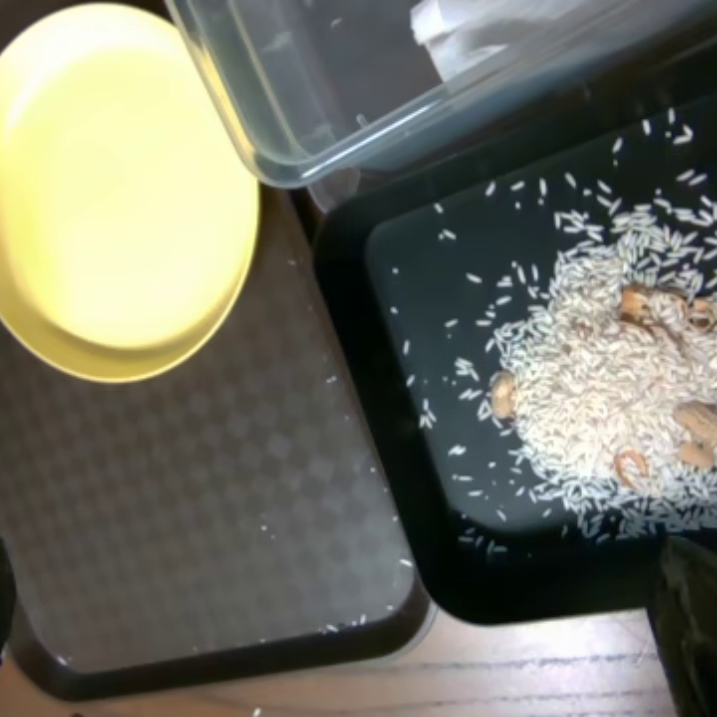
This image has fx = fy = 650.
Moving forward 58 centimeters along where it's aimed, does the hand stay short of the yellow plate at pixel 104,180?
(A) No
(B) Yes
(A) No
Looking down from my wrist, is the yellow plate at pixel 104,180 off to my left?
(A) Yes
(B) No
(A) Yes
